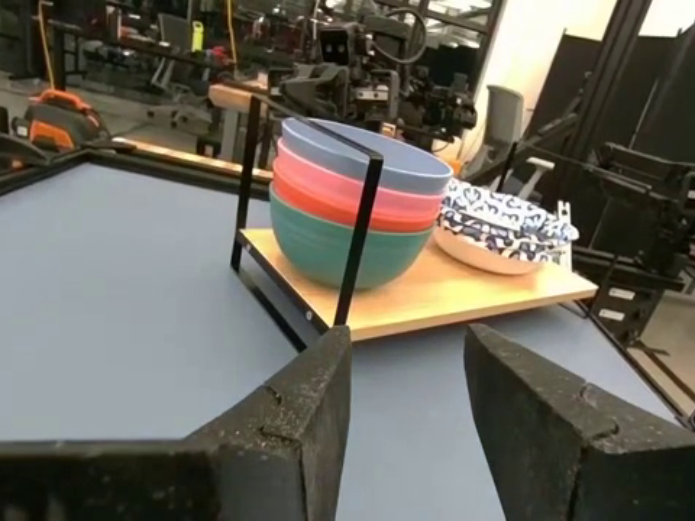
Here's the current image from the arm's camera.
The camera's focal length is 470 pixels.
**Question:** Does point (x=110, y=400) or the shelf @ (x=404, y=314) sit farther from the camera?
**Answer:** the shelf @ (x=404, y=314)

